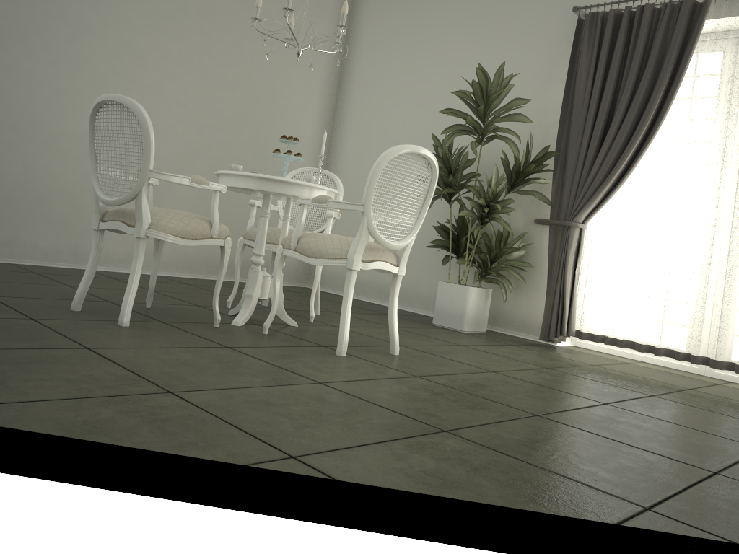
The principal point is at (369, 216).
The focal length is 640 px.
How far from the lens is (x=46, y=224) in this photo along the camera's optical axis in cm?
504

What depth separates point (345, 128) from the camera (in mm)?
6984

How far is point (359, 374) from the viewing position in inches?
104

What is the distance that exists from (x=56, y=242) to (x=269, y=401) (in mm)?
3810

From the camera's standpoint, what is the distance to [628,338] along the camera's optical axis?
4.57m

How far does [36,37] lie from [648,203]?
475 cm

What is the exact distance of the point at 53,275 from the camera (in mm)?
4514

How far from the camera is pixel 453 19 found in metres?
6.15

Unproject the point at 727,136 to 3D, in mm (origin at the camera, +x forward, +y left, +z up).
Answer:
(4267, -2395, 537)

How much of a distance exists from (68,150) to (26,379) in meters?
3.71

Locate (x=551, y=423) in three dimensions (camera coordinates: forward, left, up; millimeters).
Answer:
(2298, -657, -747)

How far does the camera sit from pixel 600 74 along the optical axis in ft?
15.6

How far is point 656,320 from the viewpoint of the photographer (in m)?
4.48

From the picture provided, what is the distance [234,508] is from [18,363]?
3.30 ft

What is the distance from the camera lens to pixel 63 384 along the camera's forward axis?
1.85 metres

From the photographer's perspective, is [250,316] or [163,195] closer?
[250,316]

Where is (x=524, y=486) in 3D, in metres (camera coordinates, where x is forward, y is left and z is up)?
(1.58, -0.38, -0.67)

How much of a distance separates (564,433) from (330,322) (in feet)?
7.46

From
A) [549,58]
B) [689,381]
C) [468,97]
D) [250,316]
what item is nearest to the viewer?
[250,316]

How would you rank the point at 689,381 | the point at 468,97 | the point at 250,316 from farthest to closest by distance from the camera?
the point at 468,97 > the point at 689,381 > the point at 250,316

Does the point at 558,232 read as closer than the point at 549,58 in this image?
Yes

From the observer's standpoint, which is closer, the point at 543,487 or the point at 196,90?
the point at 543,487

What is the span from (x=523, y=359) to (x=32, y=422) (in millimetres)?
2969
